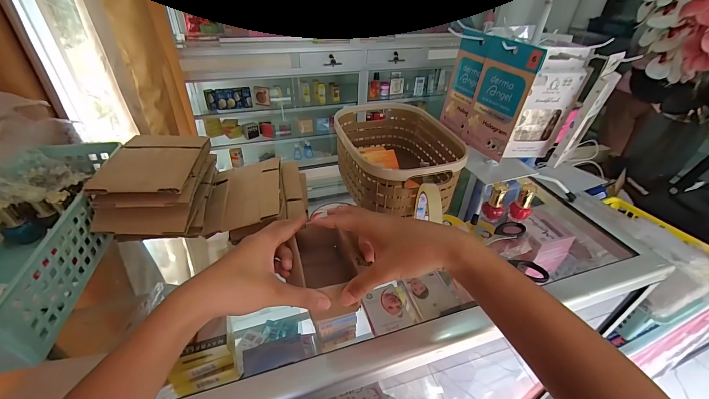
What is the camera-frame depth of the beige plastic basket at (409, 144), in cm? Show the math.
Opposite edges: (337, 158), (467, 158)
Real span parallel to the image plane ≈ 21.1 cm
Span in the image = 467 - 337 = 130 px
Focal length ≈ 310 px
Distance from the camera = focal length × real span / span in the image = 310 × 21.1 / 130 = 50.3 cm
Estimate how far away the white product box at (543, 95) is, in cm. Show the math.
Opposite edges: (573, 43), (529, 158)
Real span parallel to the image plane ≈ 15.8 cm
Span in the image = √((573 - 529)² + (158 - 43)²) = 123 px
Distance from the camera = focal length × real span / span in the image = 310 × 15.8 / 123 = 39.8 cm
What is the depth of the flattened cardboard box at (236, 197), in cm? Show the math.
Opposite edges: (201, 234), (279, 159)
Real span parallel to the image plane ≈ 15.0 cm
Span in the image = √((279 - 201)² + (234 - 159)²) = 108 px
Distance from the camera = focal length × real span / span in the image = 310 × 15.0 / 108 = 43.1 cm
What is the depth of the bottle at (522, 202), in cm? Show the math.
Opposite edges: (528, 182), (518, 222)
Real span parallel to the image plane ≈ 5.9 cm
Span in the image = √((528 - 518)² + (222 - 182)²) = 41 px
Distance from the camera = focal length × real span / span in the image = 310 × 5.9 / 41 = 44.6 cm
